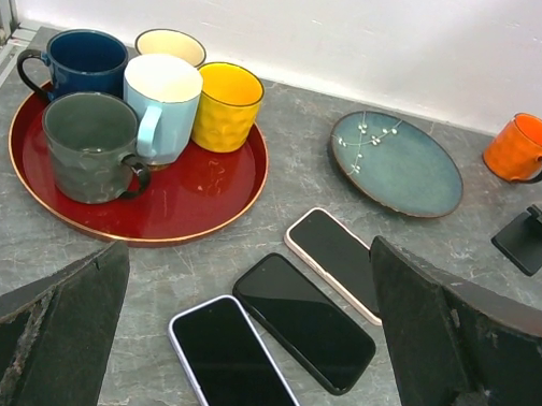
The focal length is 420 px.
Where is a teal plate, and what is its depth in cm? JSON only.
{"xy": [390, 160], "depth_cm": 64.3}
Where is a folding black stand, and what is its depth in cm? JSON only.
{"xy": [529, 241], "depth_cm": 61.2}
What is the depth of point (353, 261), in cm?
49.4
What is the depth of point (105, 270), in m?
0.127
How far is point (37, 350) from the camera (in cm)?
8.7
